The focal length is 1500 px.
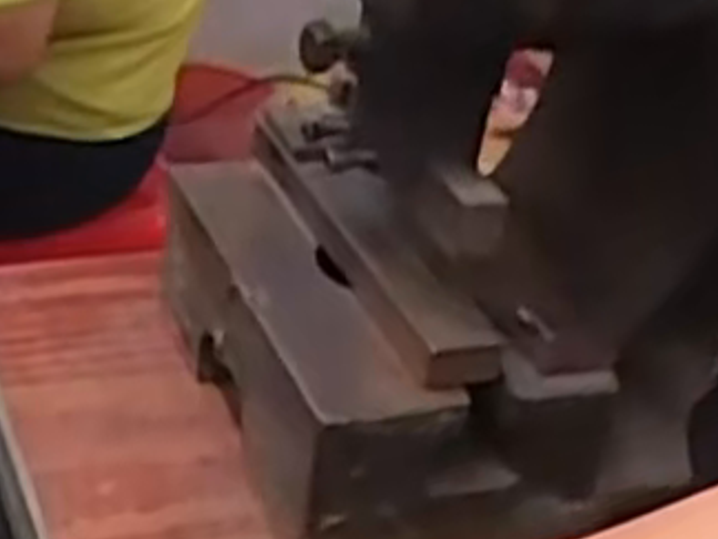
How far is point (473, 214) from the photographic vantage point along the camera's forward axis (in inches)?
23.31

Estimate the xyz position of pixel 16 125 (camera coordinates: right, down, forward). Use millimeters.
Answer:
(-266, -113, 1154)

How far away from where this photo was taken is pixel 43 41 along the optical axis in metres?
1.037

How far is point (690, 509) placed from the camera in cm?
40.7

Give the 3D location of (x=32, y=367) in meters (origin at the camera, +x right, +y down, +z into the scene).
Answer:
(-0.156, 0.046, 0.704)

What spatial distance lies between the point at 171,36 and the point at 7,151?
6.24 inches

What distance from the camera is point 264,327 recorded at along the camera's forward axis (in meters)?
0.631

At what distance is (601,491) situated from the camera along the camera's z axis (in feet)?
2.111

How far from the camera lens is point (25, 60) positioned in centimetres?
104.0

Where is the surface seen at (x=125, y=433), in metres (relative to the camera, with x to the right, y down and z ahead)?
(-0.106, 0.074, 0.673)

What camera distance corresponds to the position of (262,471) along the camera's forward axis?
62.8cm

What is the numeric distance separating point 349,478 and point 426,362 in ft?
0.176

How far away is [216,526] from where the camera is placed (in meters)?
0.622

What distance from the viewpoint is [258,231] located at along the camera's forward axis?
0.673 meters
